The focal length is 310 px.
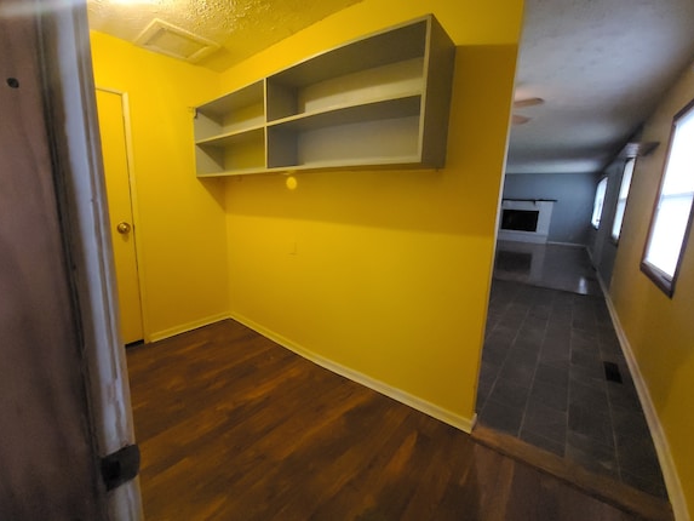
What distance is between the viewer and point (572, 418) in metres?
1.95

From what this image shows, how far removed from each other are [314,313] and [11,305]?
7.09ft

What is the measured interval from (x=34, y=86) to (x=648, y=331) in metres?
3.30

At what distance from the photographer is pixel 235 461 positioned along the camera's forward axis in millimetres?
1541

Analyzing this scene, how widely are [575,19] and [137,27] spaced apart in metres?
2.82

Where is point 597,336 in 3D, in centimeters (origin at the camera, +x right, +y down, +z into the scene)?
(251, 76, 311)

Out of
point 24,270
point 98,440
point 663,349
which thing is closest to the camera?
point 24,270

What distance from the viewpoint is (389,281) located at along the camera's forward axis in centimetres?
197

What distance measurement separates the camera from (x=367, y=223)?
2007 millimetres

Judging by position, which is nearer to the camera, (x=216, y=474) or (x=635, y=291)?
(x=216, y=474)

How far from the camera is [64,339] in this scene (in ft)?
1.17

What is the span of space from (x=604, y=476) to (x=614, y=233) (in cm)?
456

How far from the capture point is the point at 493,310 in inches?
142

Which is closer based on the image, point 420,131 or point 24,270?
point 24,270

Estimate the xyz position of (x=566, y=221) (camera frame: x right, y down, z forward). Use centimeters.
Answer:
(695, -125, 984)

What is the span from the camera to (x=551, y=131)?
4.58 metres

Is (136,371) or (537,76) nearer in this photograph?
(136,371)

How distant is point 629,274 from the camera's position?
10.6 ft

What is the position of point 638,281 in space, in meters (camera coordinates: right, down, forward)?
(2.63, 0.19, 2.81)

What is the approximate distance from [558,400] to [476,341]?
3.32 ft

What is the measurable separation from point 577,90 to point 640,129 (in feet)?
7.13

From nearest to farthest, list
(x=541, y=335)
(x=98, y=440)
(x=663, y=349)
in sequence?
(x=98, y=440)
(x=663, y=349)
(x=541, y=335)

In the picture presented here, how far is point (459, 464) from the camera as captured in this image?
157cm
